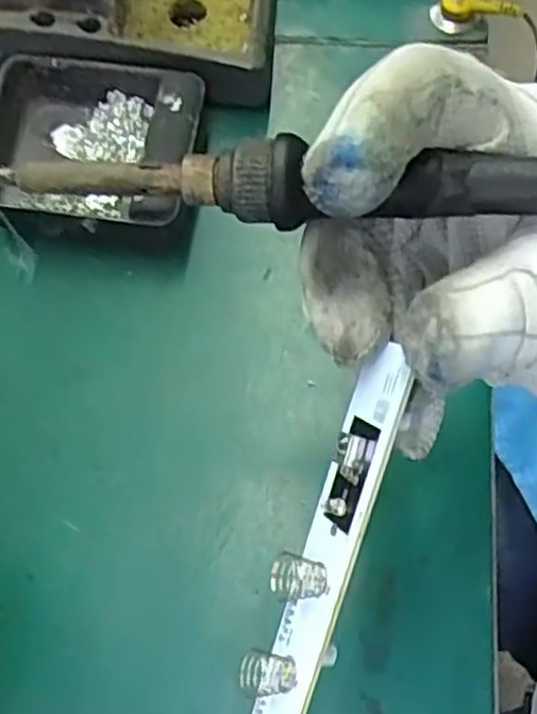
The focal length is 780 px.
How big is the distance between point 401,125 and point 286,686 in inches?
5.16

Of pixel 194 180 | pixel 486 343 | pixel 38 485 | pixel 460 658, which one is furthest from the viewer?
pixel 38 485

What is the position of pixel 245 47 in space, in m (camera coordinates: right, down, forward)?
(-0.011, -0.145, 0.374)

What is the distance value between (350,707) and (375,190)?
20.4cm

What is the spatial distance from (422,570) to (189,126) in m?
0.213

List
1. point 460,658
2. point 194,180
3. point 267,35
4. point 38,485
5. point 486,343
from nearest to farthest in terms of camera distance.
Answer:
point 486,343, point 194,180, point 460,658, point 38,485, point 267,35

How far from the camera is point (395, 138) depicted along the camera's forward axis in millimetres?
165

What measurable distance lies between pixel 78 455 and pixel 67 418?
0.056 ft

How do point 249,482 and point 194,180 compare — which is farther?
point 249,482

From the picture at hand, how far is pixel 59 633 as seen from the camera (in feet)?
0.984

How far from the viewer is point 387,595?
0.297m

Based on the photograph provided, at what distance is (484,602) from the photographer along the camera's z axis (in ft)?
0.957

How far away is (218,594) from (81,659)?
0.057 metres

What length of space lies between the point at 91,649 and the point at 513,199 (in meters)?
0.227

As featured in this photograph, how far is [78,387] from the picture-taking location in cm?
33.6

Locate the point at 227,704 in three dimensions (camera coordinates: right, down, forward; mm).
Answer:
(-16, 132, 289)

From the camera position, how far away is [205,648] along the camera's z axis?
0.970 ft

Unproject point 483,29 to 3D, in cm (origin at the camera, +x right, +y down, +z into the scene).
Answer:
(10.7, -16.2, 39.2)

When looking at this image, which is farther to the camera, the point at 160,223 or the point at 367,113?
the point at 160,223

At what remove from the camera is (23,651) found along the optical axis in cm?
29.8

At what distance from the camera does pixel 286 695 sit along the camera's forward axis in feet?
0.599

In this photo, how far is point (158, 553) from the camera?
1.017 feet

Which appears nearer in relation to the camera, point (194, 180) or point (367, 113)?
point (367, 113)
